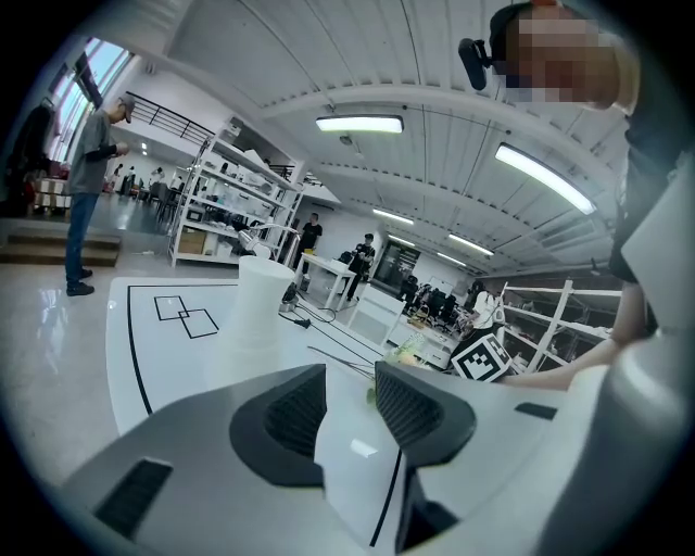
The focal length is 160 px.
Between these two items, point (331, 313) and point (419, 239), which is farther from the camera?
point (419, 239)

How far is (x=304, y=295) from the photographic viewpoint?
9.837ft

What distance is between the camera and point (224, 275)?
2.224 metres

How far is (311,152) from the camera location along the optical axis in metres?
3.196

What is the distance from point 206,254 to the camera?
2.125 meters

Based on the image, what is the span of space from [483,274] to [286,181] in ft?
18.064

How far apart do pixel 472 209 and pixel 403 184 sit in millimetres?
1413

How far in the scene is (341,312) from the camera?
3002mm

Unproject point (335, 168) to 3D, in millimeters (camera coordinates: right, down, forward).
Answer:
(-331, -2654, 3446)

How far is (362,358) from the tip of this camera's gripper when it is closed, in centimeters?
36.3

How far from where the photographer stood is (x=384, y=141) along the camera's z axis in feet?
6.812

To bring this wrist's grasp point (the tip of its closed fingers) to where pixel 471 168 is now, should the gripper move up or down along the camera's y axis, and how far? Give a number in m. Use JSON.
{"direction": "up", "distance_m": 1.670}

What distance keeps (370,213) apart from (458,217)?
232.8 cm

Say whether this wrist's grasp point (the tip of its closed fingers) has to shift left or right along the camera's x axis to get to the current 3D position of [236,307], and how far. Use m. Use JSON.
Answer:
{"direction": "left", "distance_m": 0.124}

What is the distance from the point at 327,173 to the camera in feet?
11.783

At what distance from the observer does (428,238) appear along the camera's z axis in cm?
422.9

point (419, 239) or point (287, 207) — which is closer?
point (287, 207)

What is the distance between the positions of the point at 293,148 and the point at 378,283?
162.09 inches

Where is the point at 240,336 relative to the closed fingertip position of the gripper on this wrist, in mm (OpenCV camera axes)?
(-119, 4, 36)

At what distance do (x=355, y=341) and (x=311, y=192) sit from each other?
5.611 m

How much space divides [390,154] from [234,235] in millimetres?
2974

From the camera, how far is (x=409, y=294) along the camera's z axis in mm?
4416

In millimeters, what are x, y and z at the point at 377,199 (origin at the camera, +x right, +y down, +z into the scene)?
(777, -2234, 4196)

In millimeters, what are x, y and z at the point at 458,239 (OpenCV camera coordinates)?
(2637, -992, 3461)

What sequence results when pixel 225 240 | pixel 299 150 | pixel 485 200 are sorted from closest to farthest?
1. pixel 485 200
2. pixel 225 240
3. pixel 299 150

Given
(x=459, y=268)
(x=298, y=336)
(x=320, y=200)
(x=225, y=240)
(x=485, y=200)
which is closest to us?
(x=298, y=336)

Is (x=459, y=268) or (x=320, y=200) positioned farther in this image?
(x=320, y=200)
